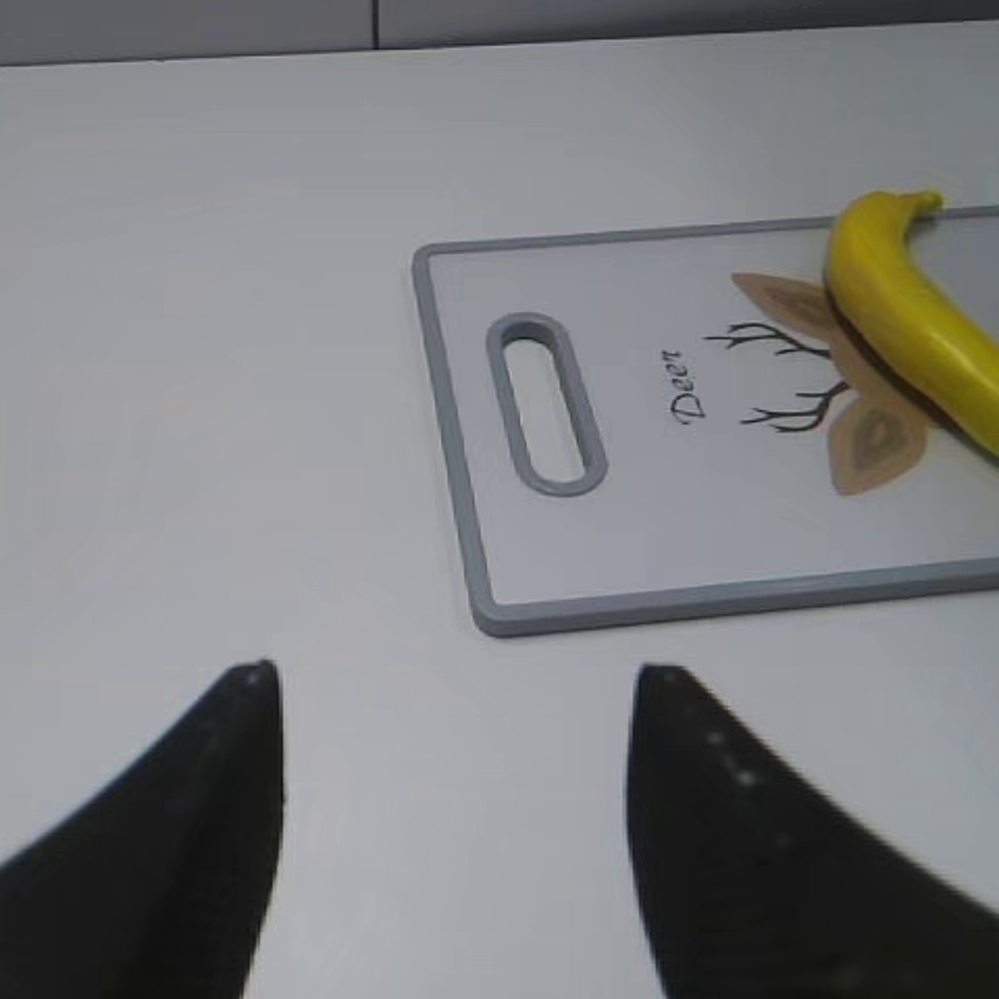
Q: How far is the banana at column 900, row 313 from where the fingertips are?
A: 0.398 metres
